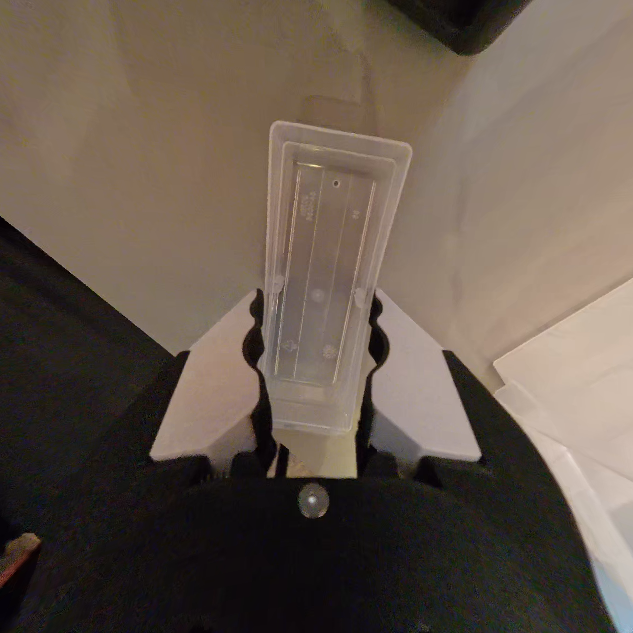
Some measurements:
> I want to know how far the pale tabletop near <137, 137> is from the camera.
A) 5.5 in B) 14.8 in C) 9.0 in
A
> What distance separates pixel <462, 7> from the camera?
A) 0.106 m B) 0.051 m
A
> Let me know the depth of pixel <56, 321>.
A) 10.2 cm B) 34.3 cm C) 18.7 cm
C
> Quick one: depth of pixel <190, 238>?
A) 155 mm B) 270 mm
A
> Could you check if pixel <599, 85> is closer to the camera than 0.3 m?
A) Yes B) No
A
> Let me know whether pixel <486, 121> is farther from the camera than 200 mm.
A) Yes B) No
B
